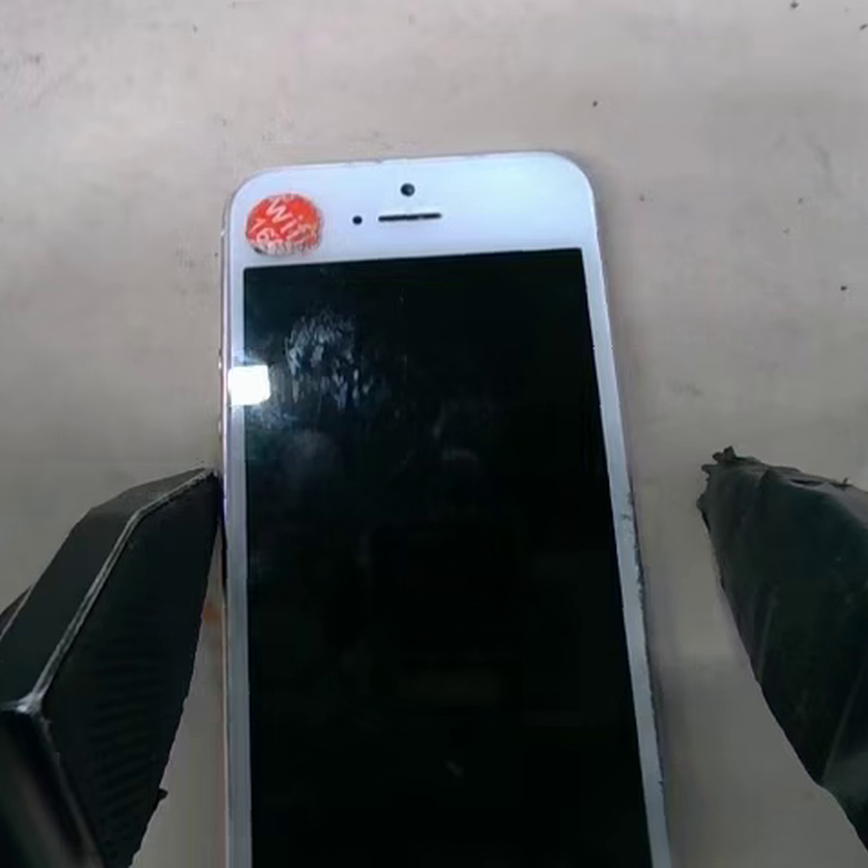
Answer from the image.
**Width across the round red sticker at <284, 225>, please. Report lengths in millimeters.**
11mm

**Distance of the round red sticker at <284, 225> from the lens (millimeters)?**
105mm

